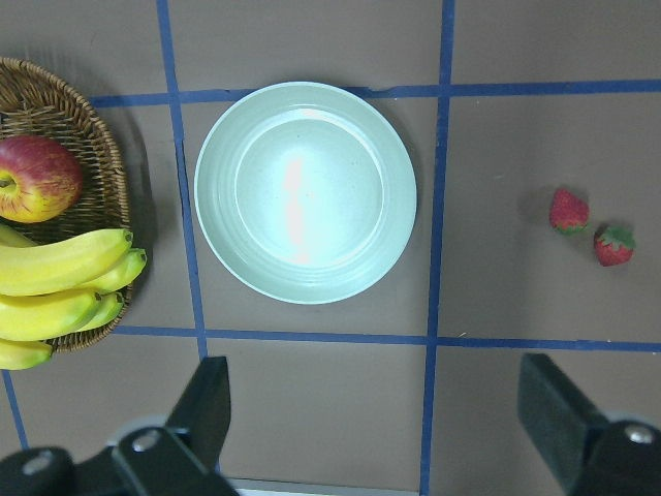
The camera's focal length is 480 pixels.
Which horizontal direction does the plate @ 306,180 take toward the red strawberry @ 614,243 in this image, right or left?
right

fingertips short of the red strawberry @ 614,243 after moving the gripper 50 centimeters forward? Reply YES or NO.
NO

